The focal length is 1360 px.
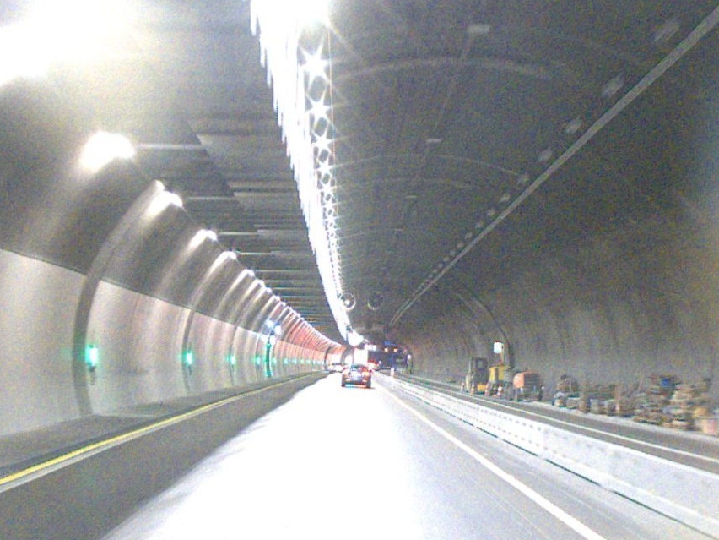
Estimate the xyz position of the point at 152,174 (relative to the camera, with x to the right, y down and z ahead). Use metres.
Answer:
(-4.34, -1.89, 28.75)

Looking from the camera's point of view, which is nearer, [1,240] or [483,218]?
[1,240]

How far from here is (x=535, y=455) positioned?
951 inches

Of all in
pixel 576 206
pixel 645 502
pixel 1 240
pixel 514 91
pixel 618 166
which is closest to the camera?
pixel 645 502

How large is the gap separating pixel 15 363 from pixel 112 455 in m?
4.90

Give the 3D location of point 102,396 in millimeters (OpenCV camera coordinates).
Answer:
(-6148, 2884, 32619)

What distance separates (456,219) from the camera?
62219mm

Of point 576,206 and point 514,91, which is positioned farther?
point 576,206

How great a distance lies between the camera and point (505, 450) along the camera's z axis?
82.2 feet

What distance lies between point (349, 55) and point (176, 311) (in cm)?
1863

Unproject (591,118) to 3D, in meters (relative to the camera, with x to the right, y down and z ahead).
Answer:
(5.77, -3.56, 34.05)

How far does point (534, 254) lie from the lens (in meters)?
59.6

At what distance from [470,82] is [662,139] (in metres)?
4.82

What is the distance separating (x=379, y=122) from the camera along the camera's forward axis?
38.5 metres

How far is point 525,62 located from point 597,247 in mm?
17343

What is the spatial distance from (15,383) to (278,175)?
739 centimetres

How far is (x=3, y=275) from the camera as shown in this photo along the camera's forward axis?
23.1 metres

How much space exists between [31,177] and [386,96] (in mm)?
14101

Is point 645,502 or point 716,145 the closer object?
point 645,502

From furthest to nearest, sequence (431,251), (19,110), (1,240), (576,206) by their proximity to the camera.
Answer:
(431,251) > (576,206) > (1,240) > (19,110)

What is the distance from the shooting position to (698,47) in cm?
2543

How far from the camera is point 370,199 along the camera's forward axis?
5681cm

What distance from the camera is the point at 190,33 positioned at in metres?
16.7
